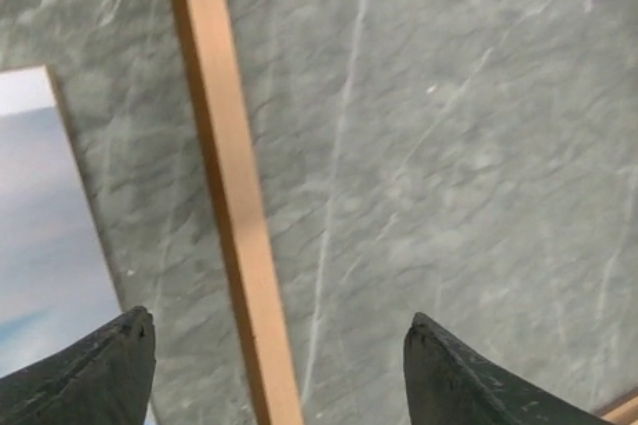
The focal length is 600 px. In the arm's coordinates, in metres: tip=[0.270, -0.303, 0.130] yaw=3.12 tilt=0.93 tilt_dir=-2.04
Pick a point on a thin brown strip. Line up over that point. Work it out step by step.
Thin brown strip: at (258, 351)
Going straight down, the gripper lands at: (150, 274)
Offset right in the picture ≈ 0.043 m
Offset up in the picture ≈ -0.034 m
Picture right, in the arm's axes = (cos(yaw), sin(yaw)) = (cos(3.12), sin(3.12)) = (-1.000, 0.022)
Picture up, in the arm's axes = (-sin(yaw), cos(yaw)) = (-0.022, -1.000)
Move = offset right * picture right + offset up * picture up = 0.043 * (-1.000, 0.022) + (-0.034) * (-0.022, -1.000) = (-0.042, 0.035) m
New position = tip + move = (0.270, -0.303) + (-0.042, 0.035) = (0.228, -0.268) m
Length of the move = sqrt((-0.042)^2 + 0.035^2) = 0.055 m
Lined up already (within 0.02 m)? 0.055 >= 0.02, so no
